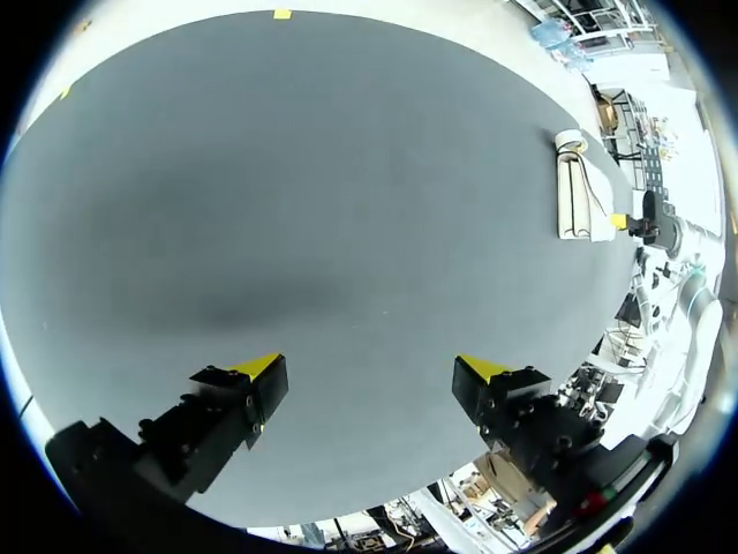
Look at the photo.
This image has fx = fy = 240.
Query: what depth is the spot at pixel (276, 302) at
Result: 16.9 cm
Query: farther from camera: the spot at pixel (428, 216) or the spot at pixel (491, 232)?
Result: the spot at pixel (491, 232)
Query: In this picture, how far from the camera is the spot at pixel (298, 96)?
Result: 14.1 cm
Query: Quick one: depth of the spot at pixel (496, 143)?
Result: 21.5 cm
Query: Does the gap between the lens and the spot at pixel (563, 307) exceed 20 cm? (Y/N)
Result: Y
